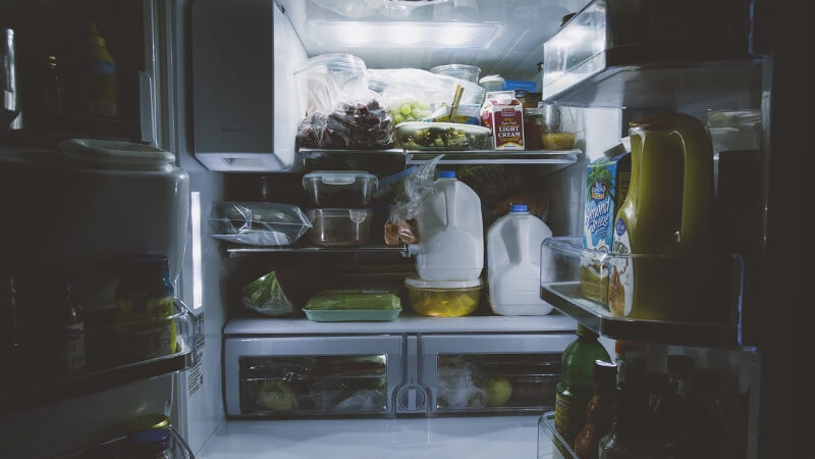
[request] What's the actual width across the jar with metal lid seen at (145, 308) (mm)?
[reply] 69 mm.
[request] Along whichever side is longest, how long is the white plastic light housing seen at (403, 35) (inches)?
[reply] 17.1 in.
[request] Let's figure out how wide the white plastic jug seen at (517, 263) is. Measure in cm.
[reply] 14.0 cm.
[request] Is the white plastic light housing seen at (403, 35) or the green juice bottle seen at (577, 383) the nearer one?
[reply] The green juice bottle.
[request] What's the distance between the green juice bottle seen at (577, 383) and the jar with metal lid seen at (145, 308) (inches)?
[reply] 25.0 in.
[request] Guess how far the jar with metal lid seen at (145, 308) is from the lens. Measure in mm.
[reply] 652 mm.
